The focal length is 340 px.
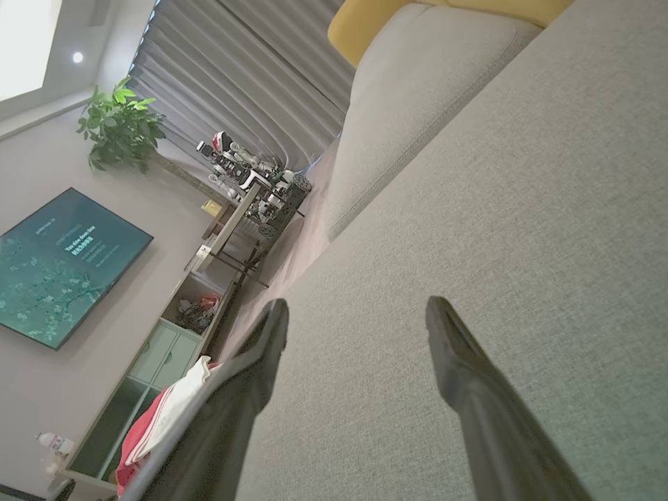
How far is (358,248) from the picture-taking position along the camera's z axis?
41.7cm

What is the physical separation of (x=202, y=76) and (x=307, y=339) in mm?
4131

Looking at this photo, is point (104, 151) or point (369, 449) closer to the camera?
point (369, 449)

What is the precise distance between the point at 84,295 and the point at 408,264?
279.4cm

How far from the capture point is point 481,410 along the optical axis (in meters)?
0.066

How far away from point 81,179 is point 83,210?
42.6 cm

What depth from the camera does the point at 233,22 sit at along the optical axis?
346.4 centimetres

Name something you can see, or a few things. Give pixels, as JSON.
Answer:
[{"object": "garment", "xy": [163, 418]}]

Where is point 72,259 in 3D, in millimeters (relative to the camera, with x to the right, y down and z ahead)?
(-1876, 65, 2518)

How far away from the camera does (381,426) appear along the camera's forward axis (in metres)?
0.228

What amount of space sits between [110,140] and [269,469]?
12.663 ft

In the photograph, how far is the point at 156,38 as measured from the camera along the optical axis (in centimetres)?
361.9

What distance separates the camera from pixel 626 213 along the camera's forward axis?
166 millimetres

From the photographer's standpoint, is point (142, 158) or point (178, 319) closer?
point (178, 319)

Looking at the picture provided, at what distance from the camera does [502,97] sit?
0.342 metres

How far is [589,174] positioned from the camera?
0.645 feet

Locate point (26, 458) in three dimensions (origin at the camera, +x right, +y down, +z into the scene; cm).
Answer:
(-163.3, 110.1, 173.9)

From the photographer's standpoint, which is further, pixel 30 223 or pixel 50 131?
pixel 50 131
